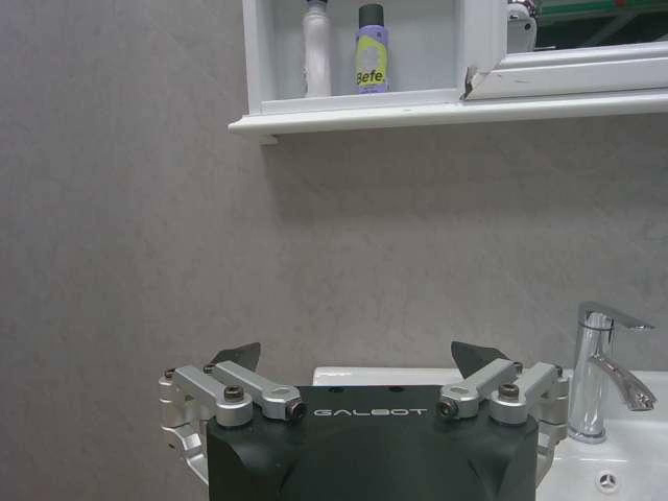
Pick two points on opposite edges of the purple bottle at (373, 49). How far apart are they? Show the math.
Real size ≈ 4.0 cm
Edges: (357, 49), (387, 49)
Size in pixels = 387 - 357 = 30 px
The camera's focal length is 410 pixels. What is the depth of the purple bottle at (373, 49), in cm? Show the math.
Depth = focal length * real size / size in pixels = 410 * 4.0 / 30 = 54.7 cm
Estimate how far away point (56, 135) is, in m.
0.696
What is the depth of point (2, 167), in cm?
71.8
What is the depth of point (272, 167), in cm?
65.3
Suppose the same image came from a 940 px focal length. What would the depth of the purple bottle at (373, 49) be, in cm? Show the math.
Depth = focal length * real size / size in pixels = 940 * 4.0 / 30 = 125.3 cm
